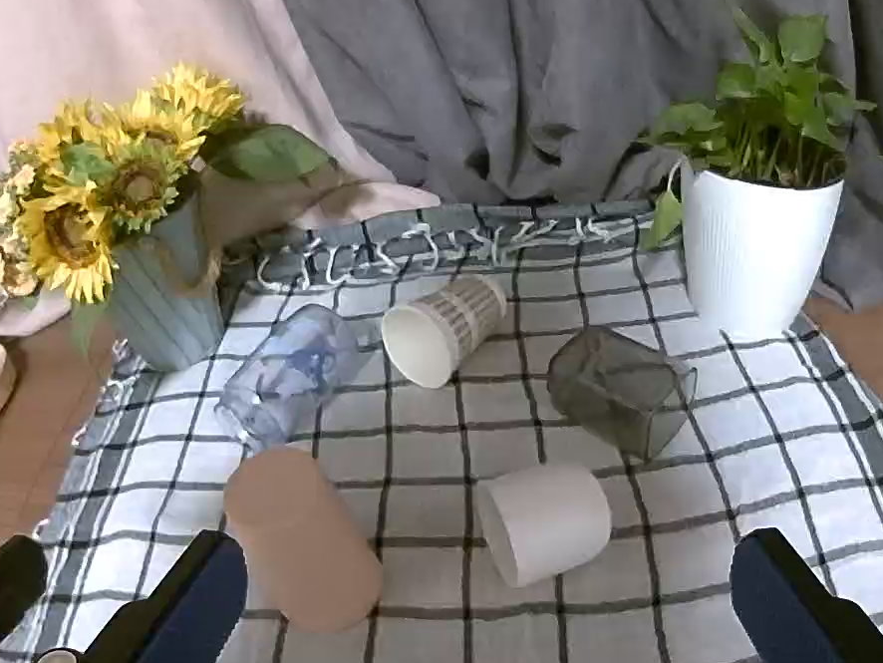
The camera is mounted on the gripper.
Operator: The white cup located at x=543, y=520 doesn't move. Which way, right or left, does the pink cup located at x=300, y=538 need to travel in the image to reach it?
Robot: right
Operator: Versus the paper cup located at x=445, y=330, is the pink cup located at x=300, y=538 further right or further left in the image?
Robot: left
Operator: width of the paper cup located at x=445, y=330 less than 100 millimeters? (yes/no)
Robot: yes
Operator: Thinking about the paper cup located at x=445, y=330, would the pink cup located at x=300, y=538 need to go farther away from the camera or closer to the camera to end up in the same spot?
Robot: farther
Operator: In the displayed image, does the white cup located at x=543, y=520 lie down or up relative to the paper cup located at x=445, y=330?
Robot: down
